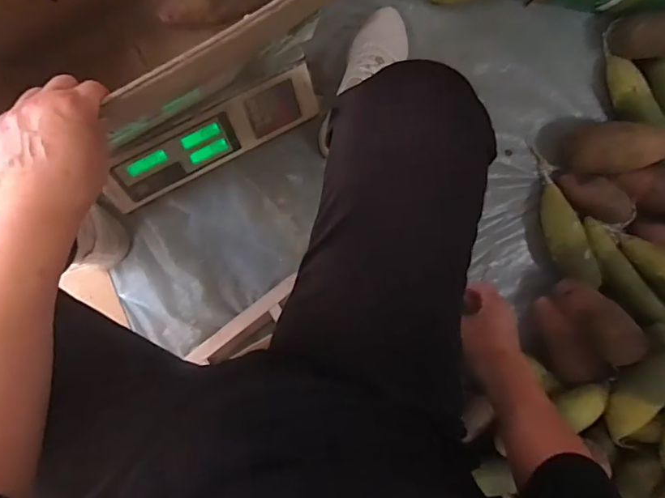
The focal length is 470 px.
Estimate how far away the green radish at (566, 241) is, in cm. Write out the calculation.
Edges: (548, 182), (590, 286)
Physical size ≈ 18.7 cm
Size in the image = sqrt((590 - 548)^2 + (286 - 182)^2) = 112 px
Distance from the camera = focal length * physical size / size in the image = 470 * 18.7 / 112 = 78.5 cm
